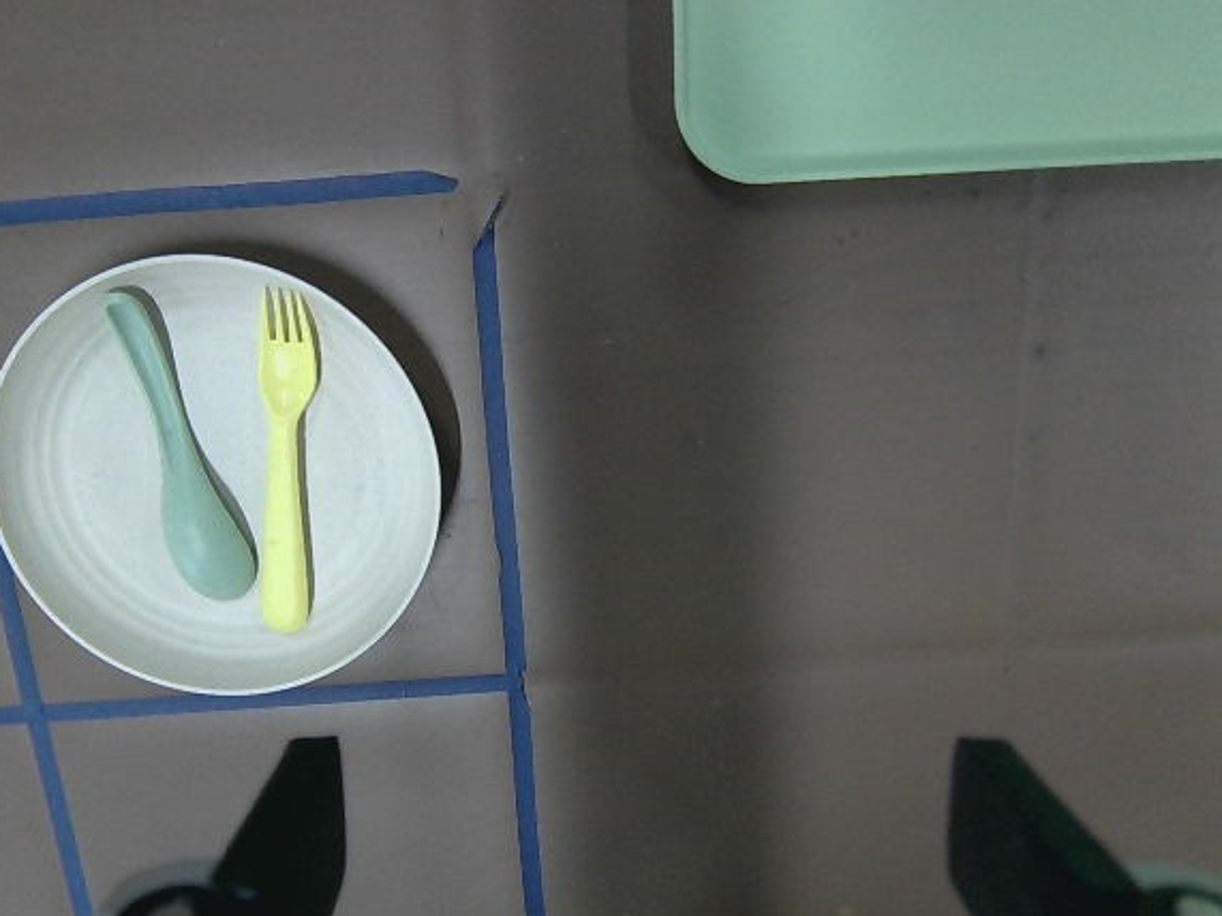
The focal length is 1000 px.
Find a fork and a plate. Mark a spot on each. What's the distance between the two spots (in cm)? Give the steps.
Fork: pixel (287, 364), depth ≈ 43.5 cm
Plate: pixel (73, 463), depth ≈ 45.6 cm
Difference in the image plane ≈ 11.2 cm
Depth difference = 45.6 − 43.5 = 2.1 cm
Total distance = √(difference in the image plane² + depth difference²) = √(11.2² + 2.1²) = 11.4 cm
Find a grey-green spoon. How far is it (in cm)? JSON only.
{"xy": [206, 542], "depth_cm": 45.8}
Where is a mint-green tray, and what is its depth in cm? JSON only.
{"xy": [839, 50], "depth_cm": 41.3}
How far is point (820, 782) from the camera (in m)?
0.507
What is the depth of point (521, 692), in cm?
49.4
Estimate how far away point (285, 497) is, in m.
0.453
